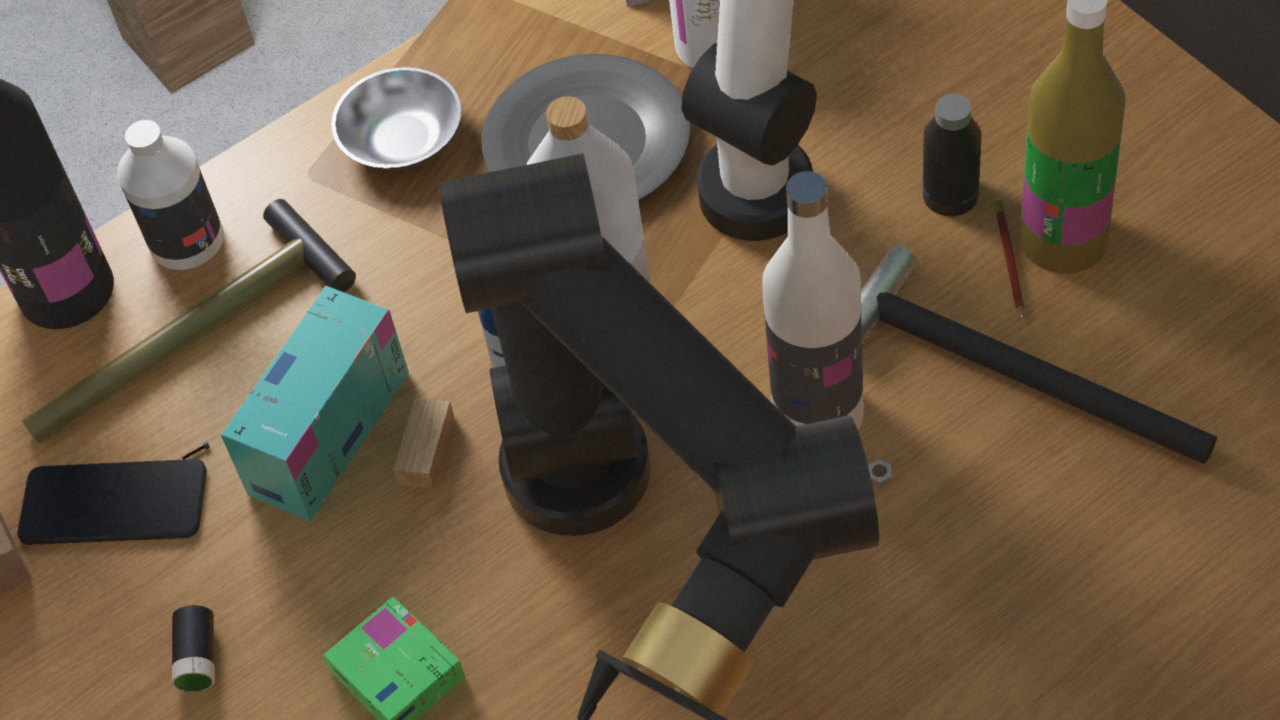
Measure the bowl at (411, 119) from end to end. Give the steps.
Real span ≈ 11.8 cm
Opposite edges: (332, 119), (459, 119)
Apparent span = 459 - 332 = 127 px
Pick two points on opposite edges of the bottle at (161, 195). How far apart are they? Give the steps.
Real span ≈ 6.7 cm
Opposite edges: (131, 209), (203, 178)
Apparent span = sqrt((203 - 131)^2 + (209 - 178)^2) = 78 px
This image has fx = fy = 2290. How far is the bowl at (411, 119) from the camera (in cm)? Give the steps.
Distance = focal length * real span / apparent span = 2290 * 11.8 / 127 = 212.8 cm
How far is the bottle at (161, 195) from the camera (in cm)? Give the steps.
Distance = focal length * real span / apparent span = 2290 * 6.7 / 78 = 196.7 cm
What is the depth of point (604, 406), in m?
1.785
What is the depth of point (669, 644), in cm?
154.6
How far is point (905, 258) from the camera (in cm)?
197.3
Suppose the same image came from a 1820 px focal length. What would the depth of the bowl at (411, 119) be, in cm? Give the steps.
Distance = focal length * real span / apparent span = 1820 * 11.8 / 127 = 169.1 cm
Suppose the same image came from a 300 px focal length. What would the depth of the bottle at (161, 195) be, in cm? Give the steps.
Distance = focal length * real span / apparent span = 300 * 6.7 / 78 = 25.8 cm
